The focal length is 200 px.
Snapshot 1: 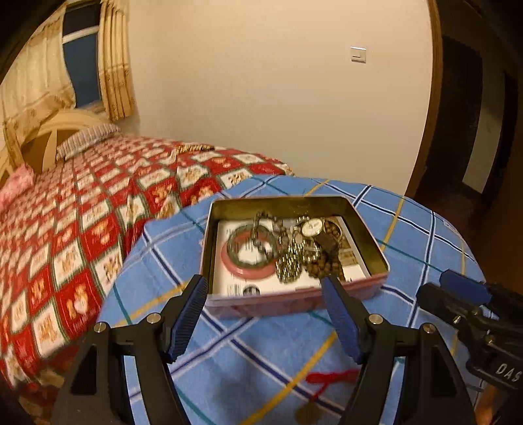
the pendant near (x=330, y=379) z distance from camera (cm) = 13.6
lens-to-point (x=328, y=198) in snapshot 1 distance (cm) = 28.5
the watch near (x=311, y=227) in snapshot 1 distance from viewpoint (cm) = 25.9
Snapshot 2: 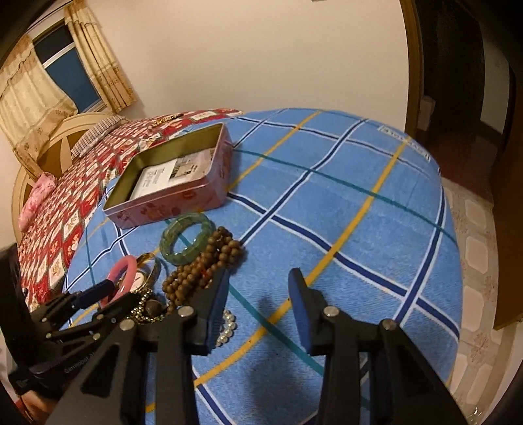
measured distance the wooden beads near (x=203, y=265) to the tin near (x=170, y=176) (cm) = 21.4
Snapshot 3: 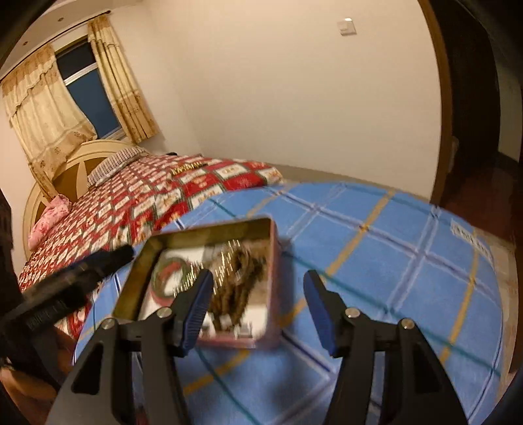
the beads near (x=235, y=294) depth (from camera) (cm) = 20.7
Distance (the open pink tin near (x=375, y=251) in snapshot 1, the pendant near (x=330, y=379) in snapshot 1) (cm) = 14.8
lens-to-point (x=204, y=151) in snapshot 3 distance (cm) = 231.3
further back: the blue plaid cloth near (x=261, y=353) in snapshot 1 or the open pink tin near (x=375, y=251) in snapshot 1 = open pink tin
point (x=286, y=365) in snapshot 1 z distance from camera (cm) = 15.1
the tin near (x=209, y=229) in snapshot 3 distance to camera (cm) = 26.4
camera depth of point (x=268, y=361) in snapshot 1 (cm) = 15.4
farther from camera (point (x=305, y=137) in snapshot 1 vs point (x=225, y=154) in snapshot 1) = point (x=305, y=137) in snapshot 1
